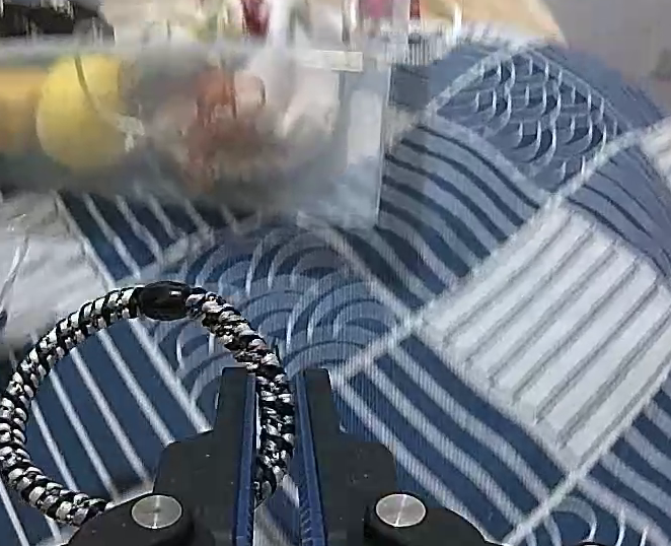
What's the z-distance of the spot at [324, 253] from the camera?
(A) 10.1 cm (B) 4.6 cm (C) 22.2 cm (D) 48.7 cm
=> (C)
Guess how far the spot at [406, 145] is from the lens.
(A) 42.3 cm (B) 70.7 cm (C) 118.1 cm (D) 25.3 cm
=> (D)
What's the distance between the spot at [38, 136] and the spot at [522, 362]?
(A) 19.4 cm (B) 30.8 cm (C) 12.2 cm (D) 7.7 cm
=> (A)
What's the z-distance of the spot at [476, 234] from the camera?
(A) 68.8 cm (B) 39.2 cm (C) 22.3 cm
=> (C)
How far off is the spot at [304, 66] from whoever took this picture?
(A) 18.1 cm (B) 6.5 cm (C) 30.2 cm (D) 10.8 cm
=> (A)
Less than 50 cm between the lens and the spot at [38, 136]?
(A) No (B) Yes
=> (B)
